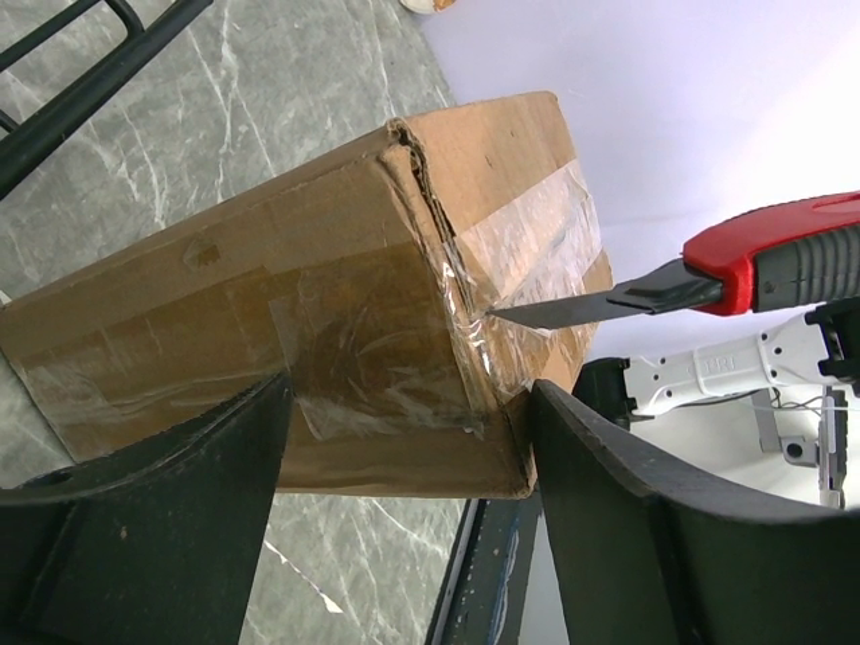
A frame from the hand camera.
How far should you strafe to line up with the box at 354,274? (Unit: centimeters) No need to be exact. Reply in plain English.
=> The arm's lateral step to align the jaws with the box at 354,274 is 1 cm to the left.
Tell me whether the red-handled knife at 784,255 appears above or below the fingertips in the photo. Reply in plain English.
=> The red-handled knife at 784,255 appears above the fingertips in the photo.
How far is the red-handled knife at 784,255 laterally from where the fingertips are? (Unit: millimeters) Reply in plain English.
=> The left/right displacement of the red-handled knife at 784,255 relative to the tool tip is 80 mm to the right.
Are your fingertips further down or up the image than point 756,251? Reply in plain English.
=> In the image, the fingertips appear further down.
